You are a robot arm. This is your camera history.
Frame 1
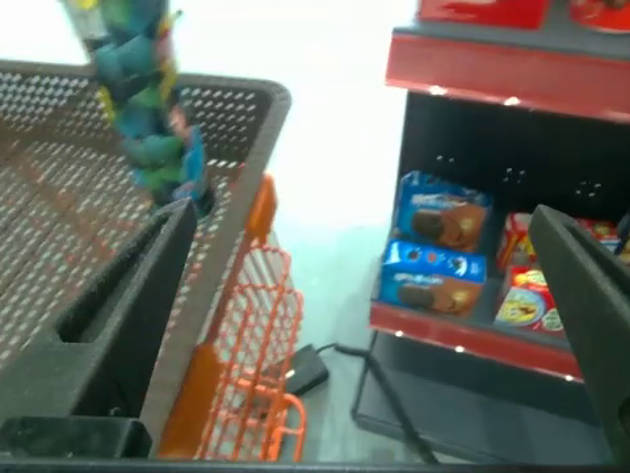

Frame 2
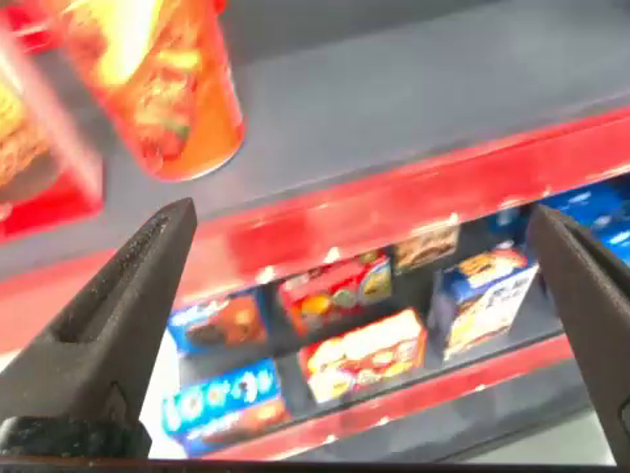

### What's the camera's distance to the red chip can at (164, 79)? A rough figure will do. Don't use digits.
Twenty centimetres.

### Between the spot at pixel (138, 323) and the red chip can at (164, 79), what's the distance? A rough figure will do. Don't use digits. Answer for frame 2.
Fifteen centimetres.

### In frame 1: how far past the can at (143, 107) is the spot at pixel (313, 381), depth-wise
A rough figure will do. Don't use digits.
Seventy-five centimetres.

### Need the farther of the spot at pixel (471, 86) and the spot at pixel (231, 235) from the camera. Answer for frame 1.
The spot at pixel (471, 86).

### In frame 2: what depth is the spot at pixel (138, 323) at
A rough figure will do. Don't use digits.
Nine centimetres.

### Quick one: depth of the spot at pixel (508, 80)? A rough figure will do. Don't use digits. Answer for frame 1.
Thirty-two centimetres.

